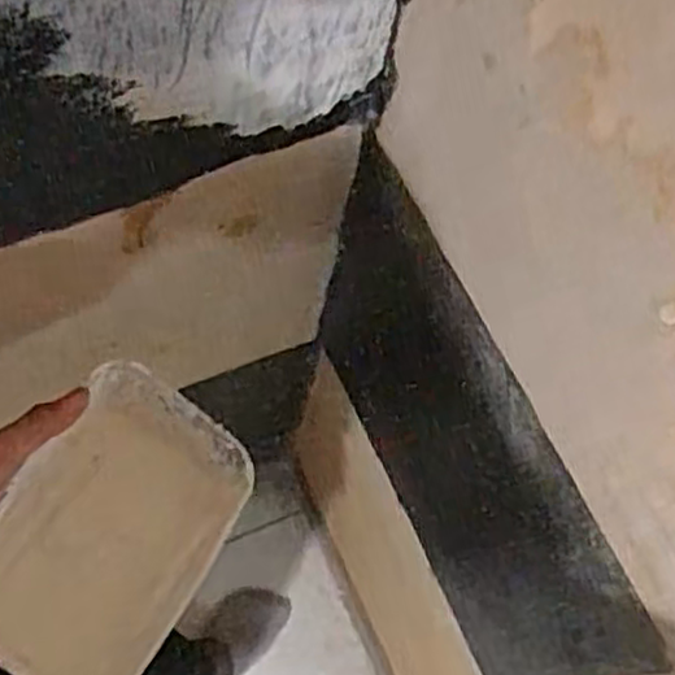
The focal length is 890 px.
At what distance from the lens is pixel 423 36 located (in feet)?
1.728

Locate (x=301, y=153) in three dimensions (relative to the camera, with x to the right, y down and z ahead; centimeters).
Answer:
(-2.6, -13.3, 64.2)

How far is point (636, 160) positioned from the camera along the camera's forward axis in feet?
1.297

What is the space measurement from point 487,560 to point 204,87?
1.977 ft

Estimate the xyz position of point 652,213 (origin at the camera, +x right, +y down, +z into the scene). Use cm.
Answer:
(13.4, -5.4, 39.7)

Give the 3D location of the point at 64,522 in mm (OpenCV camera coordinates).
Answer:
(-158, 107, 508)

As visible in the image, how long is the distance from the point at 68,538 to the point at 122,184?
8.87 inches

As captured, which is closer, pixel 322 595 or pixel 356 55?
pixel 356 55

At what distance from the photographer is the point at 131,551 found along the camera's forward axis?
50.9cm

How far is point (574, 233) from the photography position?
46.3 cm

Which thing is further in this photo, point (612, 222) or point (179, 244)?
point (179, 244)

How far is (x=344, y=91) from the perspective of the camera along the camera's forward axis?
596 millimetres

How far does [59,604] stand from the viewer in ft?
1.598

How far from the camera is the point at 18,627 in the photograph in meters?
0.475

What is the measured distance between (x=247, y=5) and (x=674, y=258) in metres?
0.259

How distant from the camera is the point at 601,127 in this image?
0.411 metres

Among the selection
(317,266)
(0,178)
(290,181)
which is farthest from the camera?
(317,266)

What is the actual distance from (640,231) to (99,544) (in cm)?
33.2

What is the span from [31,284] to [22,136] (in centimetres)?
16.5

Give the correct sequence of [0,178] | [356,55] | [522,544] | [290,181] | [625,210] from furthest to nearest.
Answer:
[522,544] > [290,181] > [356,55] > [0,178] > [625,210]

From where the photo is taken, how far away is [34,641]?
0.474 m

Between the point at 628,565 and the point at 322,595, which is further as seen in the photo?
the point at 322,595

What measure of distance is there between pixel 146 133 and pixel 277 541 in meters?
0.928
